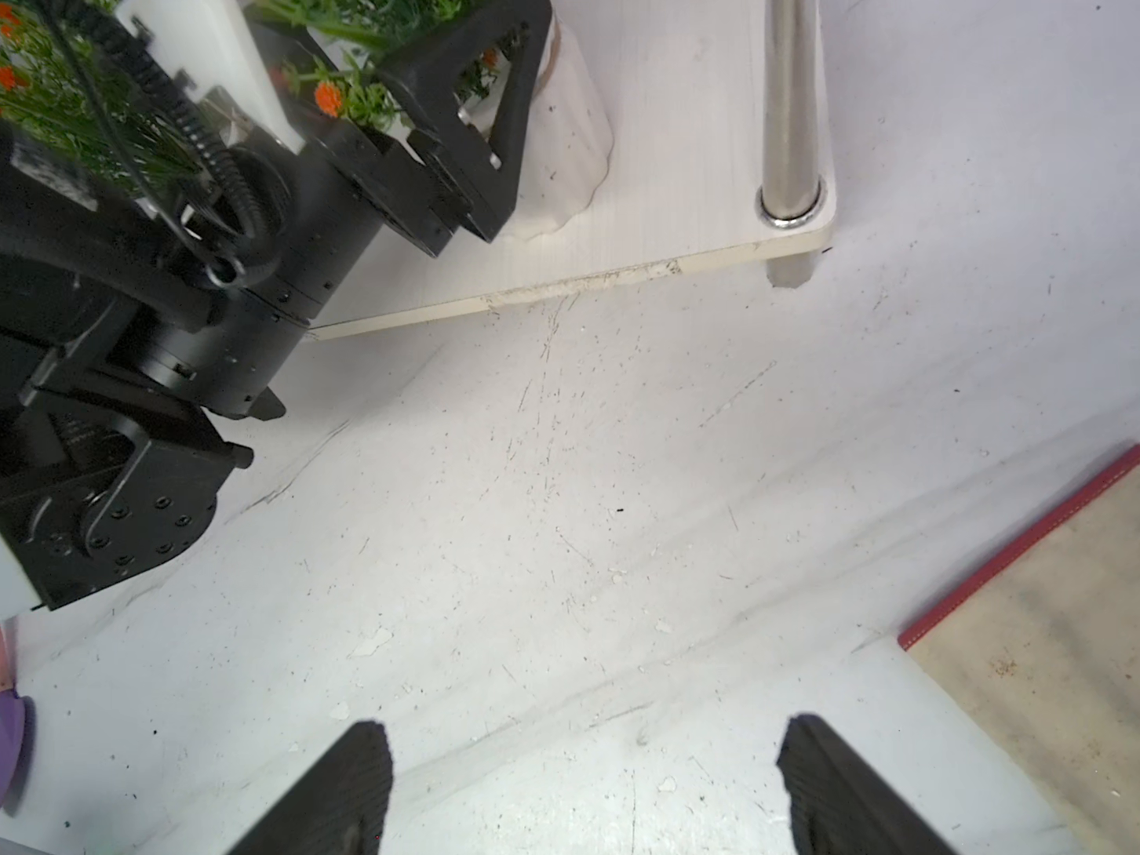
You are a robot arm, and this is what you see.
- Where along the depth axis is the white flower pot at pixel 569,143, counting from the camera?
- The white flower pot at pixel 569,143 is at a depth of 10.5 inches.
